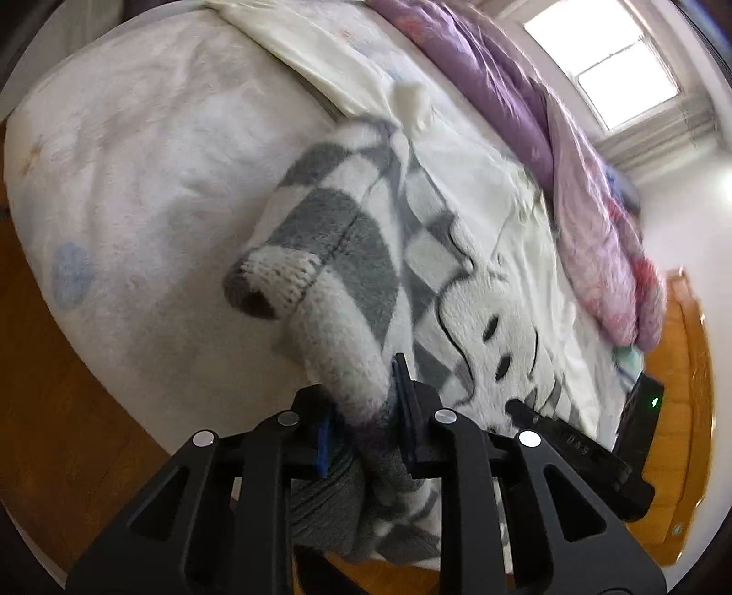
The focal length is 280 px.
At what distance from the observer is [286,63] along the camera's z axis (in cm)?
27.9

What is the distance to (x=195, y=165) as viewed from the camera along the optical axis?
0.213 metres

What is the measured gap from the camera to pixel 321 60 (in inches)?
12.20

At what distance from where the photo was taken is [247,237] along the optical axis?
0.219 meters

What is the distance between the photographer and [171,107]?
0.203 m

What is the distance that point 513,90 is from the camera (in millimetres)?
641

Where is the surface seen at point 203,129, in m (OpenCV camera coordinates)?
(-0.173, -0.174, 0.222)

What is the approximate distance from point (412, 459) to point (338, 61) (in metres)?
0.493

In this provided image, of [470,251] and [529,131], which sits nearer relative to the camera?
[470,251]

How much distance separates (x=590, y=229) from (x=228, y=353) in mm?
922

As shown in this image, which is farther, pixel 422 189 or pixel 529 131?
pixel 529 131

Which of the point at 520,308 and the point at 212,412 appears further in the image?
the point at 520,308

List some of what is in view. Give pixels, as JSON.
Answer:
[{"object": "white fleece blanket", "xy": [137, 151]}]

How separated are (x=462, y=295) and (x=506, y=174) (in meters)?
0.390

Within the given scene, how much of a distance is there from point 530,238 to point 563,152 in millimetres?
433

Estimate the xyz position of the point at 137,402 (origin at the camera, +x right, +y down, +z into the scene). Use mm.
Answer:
(-174, 82, 148)

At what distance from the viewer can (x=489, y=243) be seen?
399 millimetres

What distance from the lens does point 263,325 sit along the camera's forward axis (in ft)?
0.700
